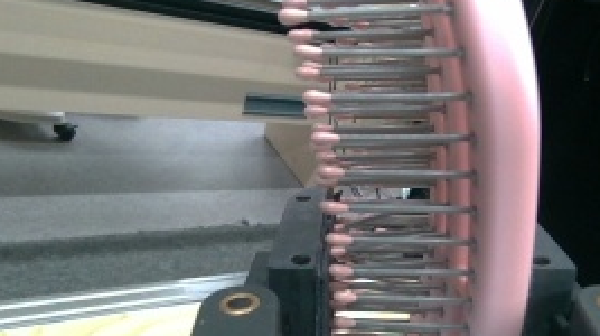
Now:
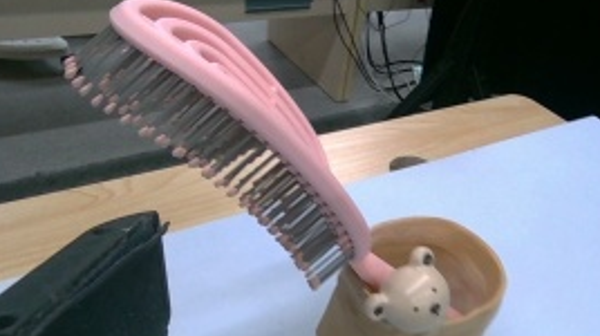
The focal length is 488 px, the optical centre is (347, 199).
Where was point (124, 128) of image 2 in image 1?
[100, 205]
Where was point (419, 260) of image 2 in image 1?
out of view
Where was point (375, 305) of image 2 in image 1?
out of view
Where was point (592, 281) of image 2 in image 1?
out of view
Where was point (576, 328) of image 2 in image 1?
out of view
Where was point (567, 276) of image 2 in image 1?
out of view
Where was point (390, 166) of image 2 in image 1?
out of view
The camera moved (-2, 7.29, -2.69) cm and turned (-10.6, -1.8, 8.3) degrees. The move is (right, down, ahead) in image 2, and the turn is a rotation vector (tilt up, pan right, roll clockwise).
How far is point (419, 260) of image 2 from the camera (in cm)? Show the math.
In image 1: out of view, so can't triangulate
Depth by eye ≈ 19.1 cm
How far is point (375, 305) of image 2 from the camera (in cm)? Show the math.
In image 1: out of view, so can't triangulate
Depth by eye ≈ 18.6 cm
